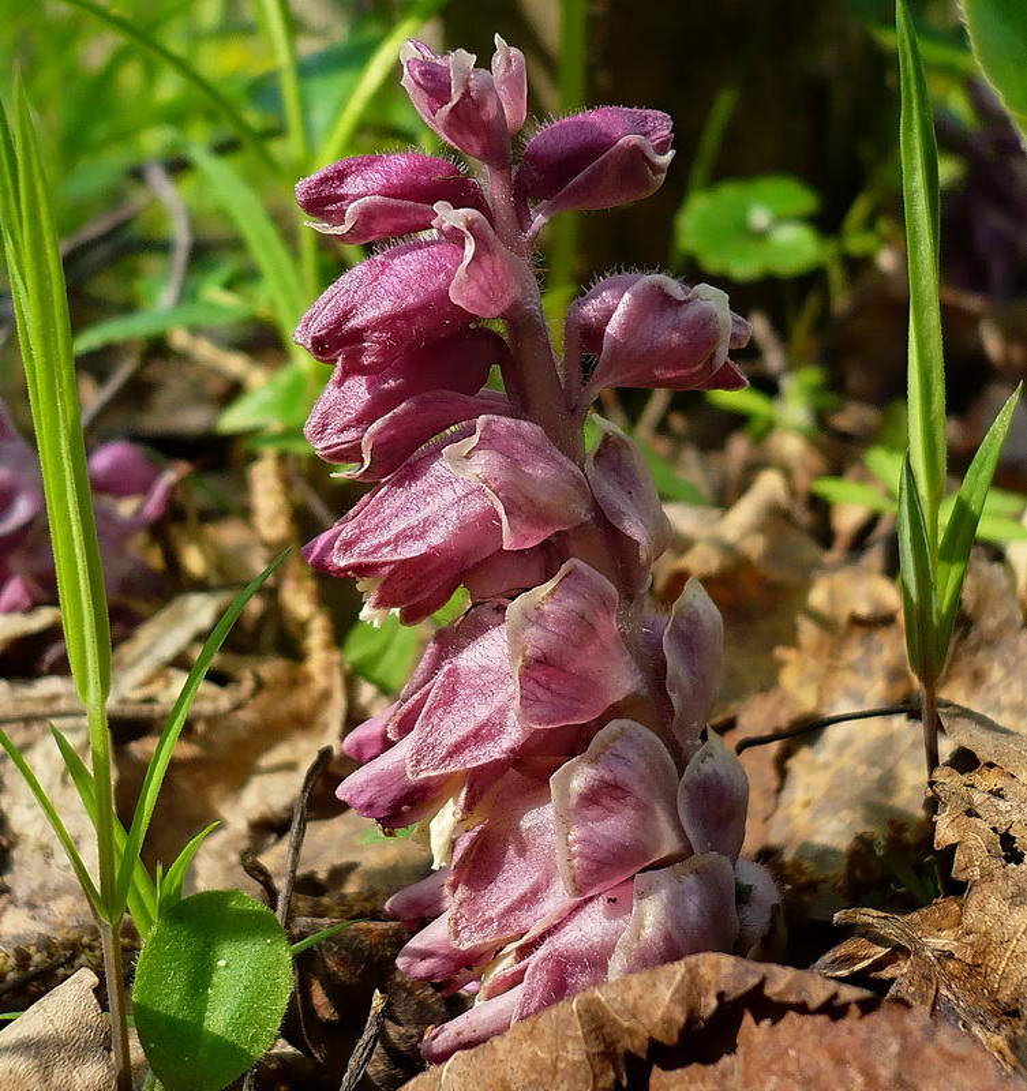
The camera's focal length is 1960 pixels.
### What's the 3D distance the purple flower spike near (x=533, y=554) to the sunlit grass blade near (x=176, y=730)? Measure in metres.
0.04 m

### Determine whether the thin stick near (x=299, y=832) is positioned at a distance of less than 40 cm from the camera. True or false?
true

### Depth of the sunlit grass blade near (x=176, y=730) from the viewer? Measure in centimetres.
21 cm

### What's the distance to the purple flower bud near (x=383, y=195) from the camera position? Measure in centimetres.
20 cm

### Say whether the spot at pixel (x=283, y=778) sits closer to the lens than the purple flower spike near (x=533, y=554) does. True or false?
false

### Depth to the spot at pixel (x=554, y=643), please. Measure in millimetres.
195 mm

